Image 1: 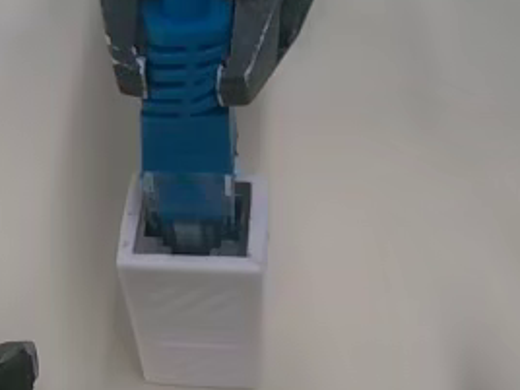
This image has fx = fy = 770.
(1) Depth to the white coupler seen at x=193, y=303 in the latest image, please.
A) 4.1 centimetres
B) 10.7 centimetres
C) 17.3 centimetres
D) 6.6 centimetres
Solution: B)
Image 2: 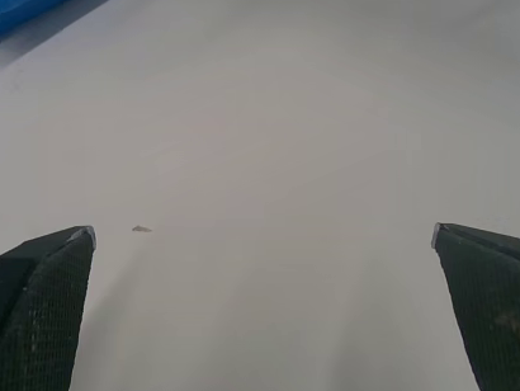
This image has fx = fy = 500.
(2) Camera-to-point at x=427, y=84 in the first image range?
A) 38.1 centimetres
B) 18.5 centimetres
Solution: B)
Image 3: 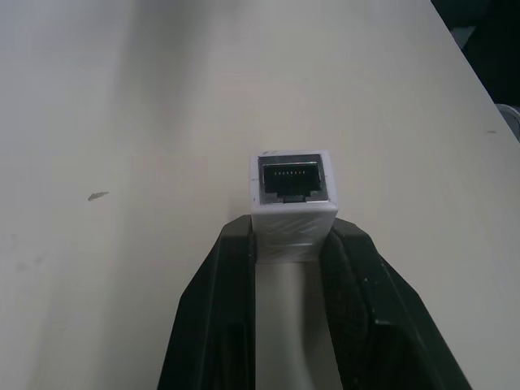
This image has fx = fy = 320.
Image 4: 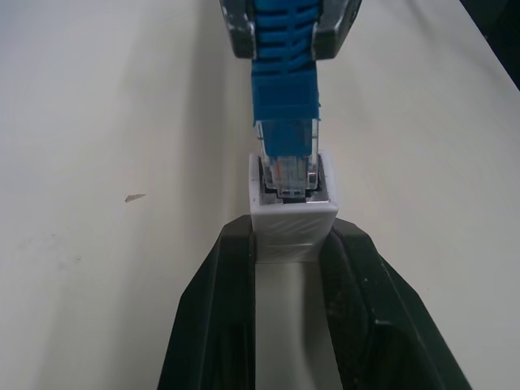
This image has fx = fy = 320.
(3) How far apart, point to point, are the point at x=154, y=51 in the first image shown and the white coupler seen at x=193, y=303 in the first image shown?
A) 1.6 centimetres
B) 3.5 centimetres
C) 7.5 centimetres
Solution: B)
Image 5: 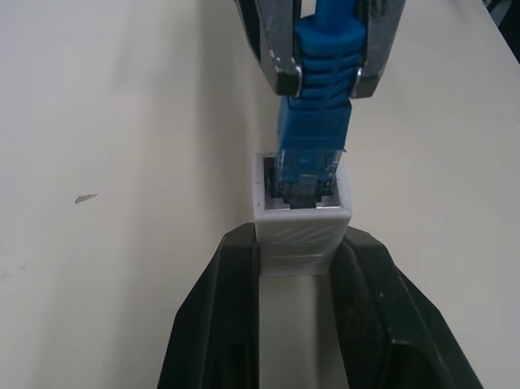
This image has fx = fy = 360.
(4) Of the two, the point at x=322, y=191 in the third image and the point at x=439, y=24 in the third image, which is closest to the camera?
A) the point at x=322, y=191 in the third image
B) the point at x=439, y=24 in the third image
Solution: A)
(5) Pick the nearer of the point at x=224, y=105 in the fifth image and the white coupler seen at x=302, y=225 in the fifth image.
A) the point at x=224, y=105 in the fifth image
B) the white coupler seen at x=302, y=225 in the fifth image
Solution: B)
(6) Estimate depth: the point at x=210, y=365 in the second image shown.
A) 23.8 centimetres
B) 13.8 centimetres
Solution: B)
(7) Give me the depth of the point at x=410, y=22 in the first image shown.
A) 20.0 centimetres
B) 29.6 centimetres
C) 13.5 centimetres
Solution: A)
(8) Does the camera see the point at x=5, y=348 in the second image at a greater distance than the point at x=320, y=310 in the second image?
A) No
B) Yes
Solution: A)
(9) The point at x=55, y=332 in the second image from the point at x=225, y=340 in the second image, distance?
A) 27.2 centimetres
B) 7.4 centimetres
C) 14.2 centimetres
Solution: B)
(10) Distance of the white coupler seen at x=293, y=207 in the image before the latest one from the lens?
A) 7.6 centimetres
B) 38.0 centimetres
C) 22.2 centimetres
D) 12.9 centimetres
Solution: A)
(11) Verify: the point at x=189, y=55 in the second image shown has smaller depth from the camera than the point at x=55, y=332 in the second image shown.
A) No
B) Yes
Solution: A)
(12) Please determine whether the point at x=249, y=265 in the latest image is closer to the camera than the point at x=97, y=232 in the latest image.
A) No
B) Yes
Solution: B)
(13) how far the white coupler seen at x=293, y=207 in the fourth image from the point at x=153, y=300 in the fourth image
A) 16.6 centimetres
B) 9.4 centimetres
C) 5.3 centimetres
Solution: C)
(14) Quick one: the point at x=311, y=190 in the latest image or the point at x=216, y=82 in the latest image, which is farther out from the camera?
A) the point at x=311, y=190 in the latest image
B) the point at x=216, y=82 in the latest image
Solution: B)
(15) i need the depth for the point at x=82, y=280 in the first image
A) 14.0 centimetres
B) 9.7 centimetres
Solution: A)
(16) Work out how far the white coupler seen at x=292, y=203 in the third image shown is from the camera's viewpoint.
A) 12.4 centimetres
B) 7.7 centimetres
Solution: B)
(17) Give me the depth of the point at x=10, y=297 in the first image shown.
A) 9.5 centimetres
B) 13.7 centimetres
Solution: B)
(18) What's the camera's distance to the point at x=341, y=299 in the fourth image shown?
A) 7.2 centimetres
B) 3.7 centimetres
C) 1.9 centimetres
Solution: A)
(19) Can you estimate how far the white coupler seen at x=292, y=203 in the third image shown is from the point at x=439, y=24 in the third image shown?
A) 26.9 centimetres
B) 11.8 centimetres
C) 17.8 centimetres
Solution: C)
